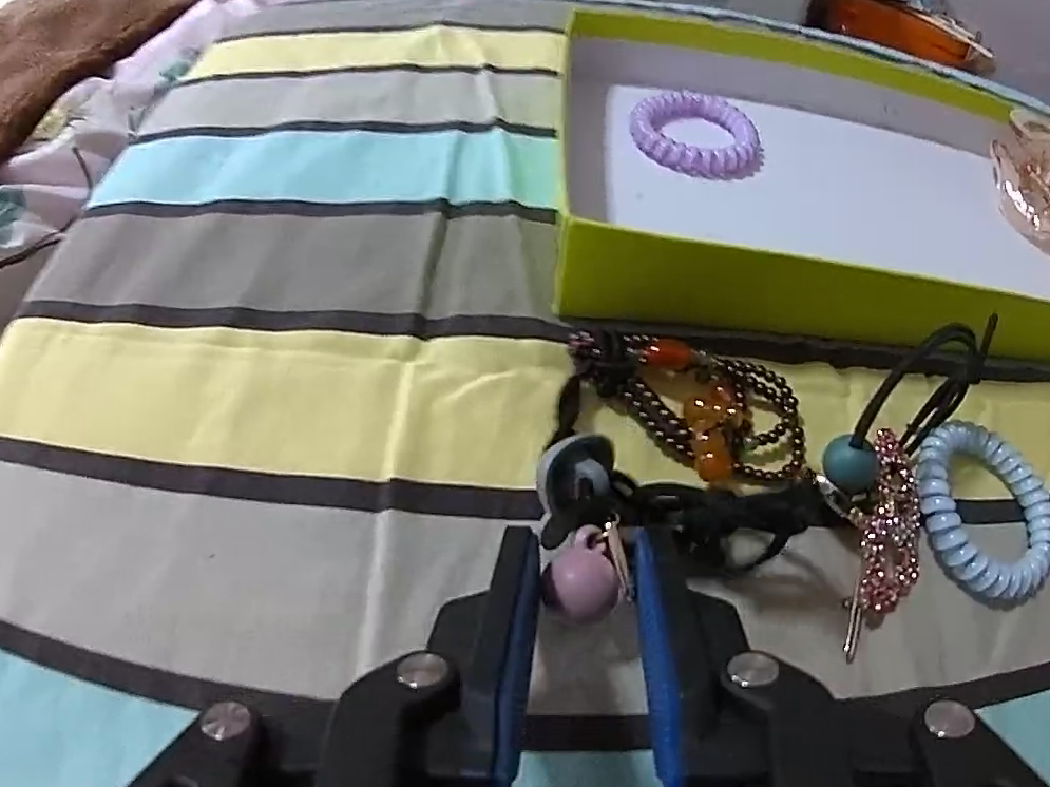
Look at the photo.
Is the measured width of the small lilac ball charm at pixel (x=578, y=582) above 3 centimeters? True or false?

false

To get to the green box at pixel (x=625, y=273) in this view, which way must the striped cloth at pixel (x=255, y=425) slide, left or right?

right

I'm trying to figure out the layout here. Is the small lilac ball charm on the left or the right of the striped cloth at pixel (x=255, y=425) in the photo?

right

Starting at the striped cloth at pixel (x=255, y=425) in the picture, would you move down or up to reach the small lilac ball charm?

down

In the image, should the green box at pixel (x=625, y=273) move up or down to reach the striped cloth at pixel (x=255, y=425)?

down

